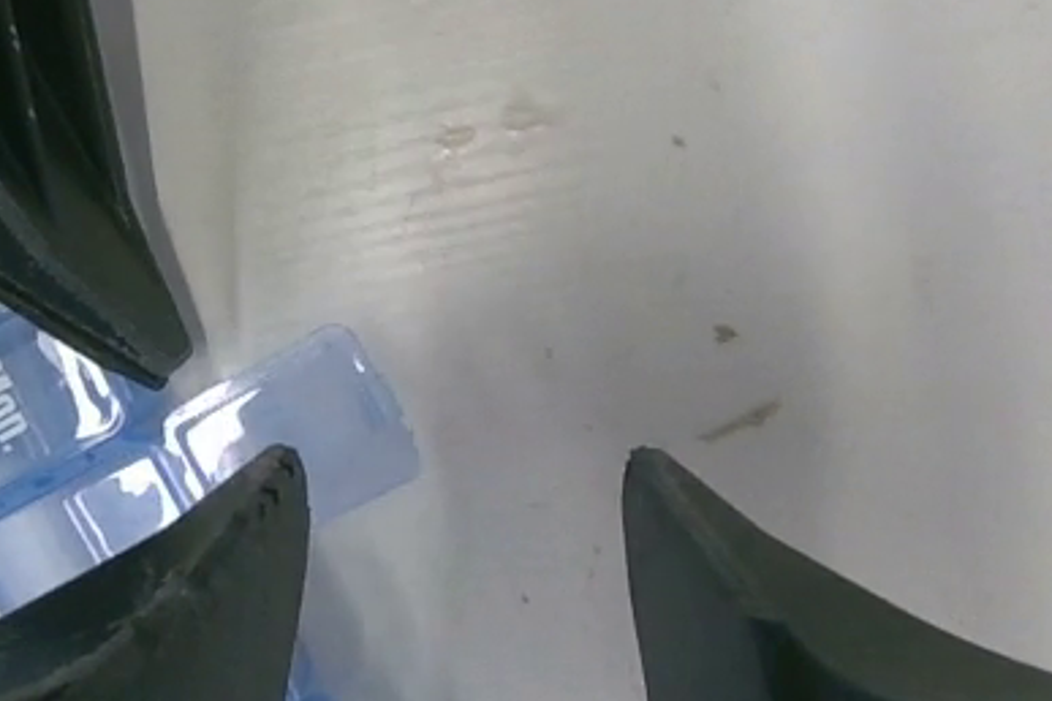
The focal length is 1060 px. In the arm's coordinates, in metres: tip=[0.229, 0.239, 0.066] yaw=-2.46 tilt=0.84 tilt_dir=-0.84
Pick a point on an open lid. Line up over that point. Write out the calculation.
Open lid: pixel (316, 408)
Spot straight below the gripper: (483, 429)
Gap right in the image ≈ -0.030 m
Gap up in the image ≈ 0.004 m
Image right, in the arm's axes = (cos(yaw), sin(yaw)) = (cos(-2.46), sin(-2.46)) = (-0.777, -0.630)
Image up, in the arm's axes = (-sin(yaw), cos(yaw)) = (0.630, -0.777)
Move = gap right · image right + gap up · image up = -0.030 · (-0.777, -0.630) + 0.004 · (0.630, -0.777) = (0.026, 0.016) m
Goal = tip + move = (0.229, 0.239) + (0.026, 0.016) = (0.255, 0.255) m
Length of the move = √(0.026² + 0.016²) = 0.031 m
Already lined up (within 0.02 m)? 0.031 ≥ 0.02, so no
